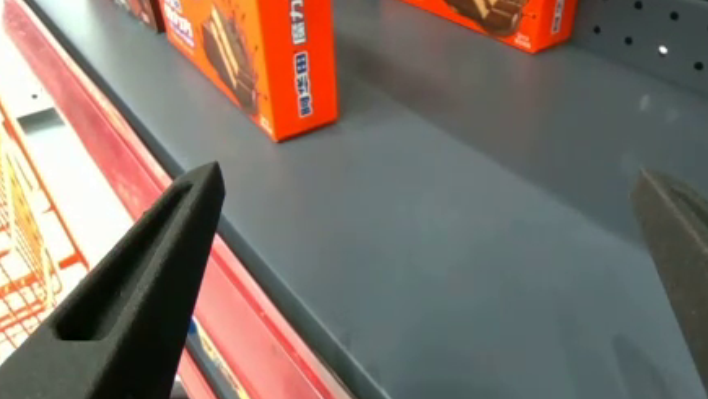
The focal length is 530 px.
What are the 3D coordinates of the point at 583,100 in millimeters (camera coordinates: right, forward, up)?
(147, 332, 64)

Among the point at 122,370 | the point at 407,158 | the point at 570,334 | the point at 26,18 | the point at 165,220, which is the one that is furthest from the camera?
the point at 26,18

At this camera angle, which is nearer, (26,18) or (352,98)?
(352,98)

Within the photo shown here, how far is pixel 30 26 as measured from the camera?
1.498 ft

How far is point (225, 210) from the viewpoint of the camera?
0.263 meters

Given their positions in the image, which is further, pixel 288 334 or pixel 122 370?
pixel 288 334

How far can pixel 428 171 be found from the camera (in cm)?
28.0

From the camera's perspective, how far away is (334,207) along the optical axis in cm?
26.1

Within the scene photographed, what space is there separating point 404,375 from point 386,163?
126 millimetres

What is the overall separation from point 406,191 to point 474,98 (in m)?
0.104

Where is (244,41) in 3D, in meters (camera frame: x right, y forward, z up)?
(-0.056, 0.283, 0.082)

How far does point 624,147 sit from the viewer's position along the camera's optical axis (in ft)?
0.961

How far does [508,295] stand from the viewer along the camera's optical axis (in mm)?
219

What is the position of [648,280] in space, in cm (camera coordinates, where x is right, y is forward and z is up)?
(12.8, 22.3, -3.5)

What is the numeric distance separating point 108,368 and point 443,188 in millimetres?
214

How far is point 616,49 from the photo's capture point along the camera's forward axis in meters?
0.371

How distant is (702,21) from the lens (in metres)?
0.319

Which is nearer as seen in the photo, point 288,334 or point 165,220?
point 165,220

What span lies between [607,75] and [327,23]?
204 millimetres

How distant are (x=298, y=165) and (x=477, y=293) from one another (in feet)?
0.393

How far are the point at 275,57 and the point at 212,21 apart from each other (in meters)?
0.068

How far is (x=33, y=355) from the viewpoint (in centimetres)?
7.6

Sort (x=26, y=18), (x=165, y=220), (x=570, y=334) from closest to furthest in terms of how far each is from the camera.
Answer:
(x=165, y=220)
(x=570, y=334)
(x=26, y=18)
